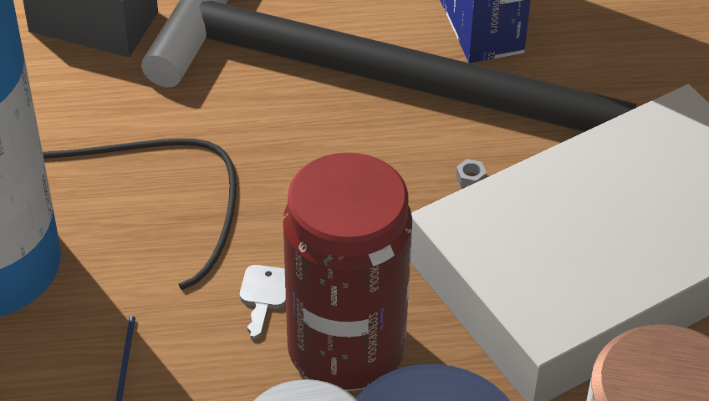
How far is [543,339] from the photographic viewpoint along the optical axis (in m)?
0.884

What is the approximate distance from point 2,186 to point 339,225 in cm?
18.6

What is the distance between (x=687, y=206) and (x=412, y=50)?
0.690 ft

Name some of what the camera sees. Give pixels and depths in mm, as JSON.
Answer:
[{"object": "jar", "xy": [347, 269], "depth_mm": 825}]

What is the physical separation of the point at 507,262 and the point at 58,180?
283 millimetres

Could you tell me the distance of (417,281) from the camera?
3.152 ft

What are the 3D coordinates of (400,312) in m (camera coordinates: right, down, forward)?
(0.024, 0.059, 0.875)

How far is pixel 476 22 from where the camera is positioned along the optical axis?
105.4 cm

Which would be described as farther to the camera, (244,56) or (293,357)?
(244,56)

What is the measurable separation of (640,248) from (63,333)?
1.065 feet

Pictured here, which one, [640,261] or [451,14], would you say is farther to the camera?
[451,14]

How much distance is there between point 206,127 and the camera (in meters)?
1.041

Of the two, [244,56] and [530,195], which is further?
[244,56]

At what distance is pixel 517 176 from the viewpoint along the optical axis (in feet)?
3.154

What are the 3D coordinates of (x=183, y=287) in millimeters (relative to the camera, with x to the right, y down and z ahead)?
(-98, 50, 952)

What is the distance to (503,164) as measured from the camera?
102.2 cm

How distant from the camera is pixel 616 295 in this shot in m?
0.904

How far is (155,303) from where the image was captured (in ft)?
3.110
